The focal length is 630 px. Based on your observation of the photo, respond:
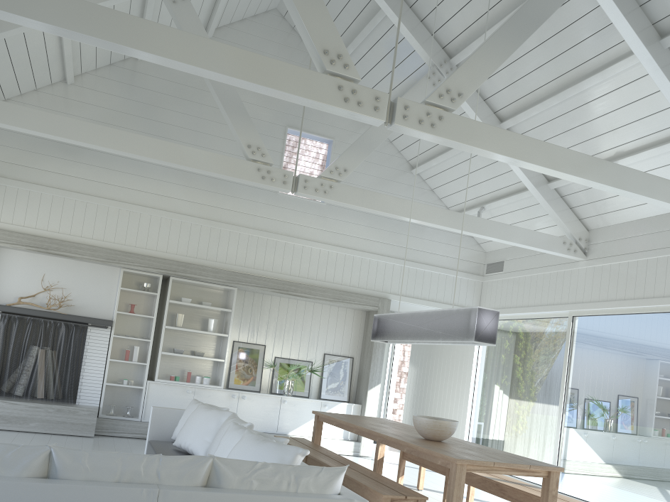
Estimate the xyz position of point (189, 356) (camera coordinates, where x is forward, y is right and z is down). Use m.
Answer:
(8.50, -2.01, 1.45)

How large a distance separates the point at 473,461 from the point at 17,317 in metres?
7.06

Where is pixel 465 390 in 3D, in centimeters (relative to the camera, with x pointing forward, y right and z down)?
(1012, 214, 228)

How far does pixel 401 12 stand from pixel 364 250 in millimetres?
4996

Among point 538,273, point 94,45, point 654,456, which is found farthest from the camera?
point 538,273

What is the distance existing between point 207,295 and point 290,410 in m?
2.07

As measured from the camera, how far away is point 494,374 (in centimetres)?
959

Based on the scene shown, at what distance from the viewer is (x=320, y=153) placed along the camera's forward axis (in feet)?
43.7

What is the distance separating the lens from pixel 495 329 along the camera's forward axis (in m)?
4.84

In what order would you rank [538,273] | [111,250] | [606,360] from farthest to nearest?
[538,273]
[111,250]
[606,360]

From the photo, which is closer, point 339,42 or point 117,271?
point 339,42

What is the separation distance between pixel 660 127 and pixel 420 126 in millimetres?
3128

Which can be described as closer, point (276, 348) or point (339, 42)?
point (339, 42)

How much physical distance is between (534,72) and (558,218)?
6.39 ft

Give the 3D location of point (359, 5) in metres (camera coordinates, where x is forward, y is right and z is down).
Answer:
(8.31, 0.30, -3.06)

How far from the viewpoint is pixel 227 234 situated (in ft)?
29.1

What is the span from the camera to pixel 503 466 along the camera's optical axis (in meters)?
4.18

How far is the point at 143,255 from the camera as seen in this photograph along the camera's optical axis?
834cm

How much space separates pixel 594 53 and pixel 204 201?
511 centimetres

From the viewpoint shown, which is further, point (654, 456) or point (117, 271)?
point (117, 271)

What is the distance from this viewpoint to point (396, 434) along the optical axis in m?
5.28

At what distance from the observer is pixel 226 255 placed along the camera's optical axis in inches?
348

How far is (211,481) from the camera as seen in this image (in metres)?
3.04
